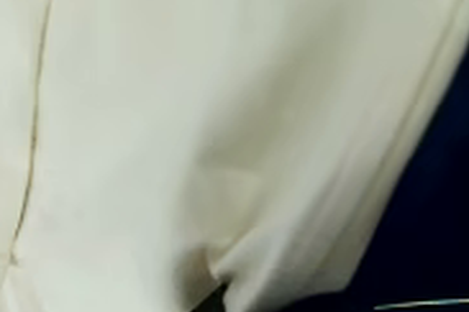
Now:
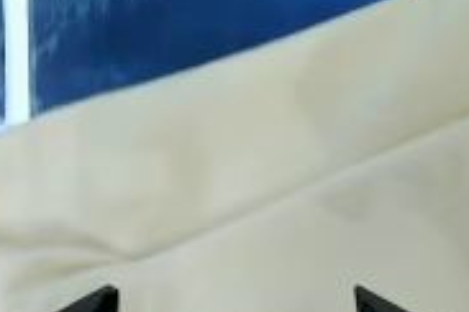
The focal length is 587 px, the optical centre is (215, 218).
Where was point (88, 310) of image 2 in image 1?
on the gripper
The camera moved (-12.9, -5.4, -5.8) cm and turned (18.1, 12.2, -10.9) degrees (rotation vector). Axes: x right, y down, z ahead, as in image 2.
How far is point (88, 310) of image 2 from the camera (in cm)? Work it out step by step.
Match in image 1: it moves with the camera, so can't triangulate
Depth ~ 17.7 cm
